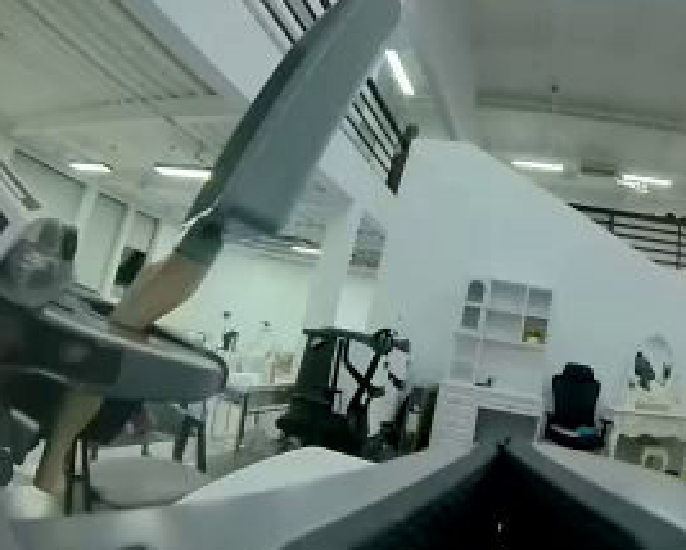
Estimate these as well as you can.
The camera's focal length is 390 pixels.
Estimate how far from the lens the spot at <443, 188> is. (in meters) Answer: The camera is 4.505 meters from the spot at <443, 188>.
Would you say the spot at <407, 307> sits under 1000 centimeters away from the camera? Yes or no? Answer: Yes
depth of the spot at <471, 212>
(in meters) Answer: Looks like 4.283 meters.
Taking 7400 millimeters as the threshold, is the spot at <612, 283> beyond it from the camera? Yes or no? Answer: No
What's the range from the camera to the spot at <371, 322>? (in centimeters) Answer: Estimated at 444.6 centimeters.
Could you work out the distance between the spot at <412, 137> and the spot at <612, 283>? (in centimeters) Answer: I get 322.4 centimeters.
